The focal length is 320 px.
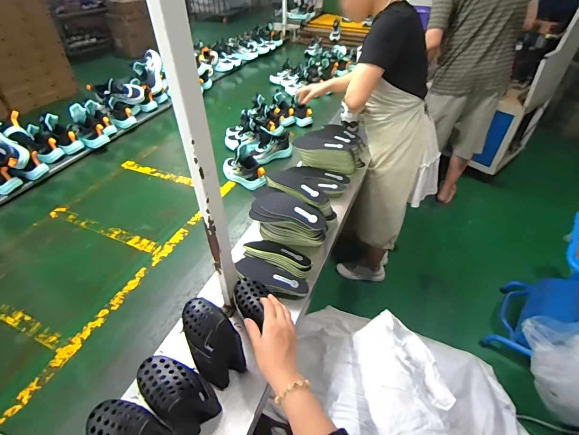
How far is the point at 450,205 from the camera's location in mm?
2083

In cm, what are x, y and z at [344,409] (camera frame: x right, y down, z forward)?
(12.1, 41.8, 70.9)

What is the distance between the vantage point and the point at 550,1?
5.732 ft

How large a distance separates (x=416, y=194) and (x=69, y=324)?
1.160m

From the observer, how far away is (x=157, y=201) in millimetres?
1031

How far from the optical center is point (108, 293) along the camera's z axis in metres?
0.769

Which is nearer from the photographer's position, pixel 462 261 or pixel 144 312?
pixel 144 312

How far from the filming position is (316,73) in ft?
5.613

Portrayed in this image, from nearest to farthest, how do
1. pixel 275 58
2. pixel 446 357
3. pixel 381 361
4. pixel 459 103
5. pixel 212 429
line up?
pixel 212 429 → pixel 381 361 → pixel 446 357 → pixel 459 103 → pixel 275 58

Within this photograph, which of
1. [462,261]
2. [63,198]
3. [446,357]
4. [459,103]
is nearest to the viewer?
[446,357]

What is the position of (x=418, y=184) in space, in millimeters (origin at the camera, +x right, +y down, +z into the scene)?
(492, -125, 1233)

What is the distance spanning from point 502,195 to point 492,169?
0.229m

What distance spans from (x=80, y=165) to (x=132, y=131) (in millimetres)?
292

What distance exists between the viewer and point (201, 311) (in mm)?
599

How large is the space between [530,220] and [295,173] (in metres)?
1.445

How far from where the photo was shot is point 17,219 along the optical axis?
1057mm

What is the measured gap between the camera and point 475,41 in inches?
60.81

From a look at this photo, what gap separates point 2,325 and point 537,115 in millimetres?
2811

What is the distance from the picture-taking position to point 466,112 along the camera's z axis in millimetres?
1724

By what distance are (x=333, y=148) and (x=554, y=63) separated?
169.3 centimetres

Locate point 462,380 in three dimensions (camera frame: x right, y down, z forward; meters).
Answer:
(0.498, 0.469, 0.933)

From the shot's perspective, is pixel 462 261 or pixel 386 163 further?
pixel 462 261

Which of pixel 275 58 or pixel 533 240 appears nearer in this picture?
pixel 533 240
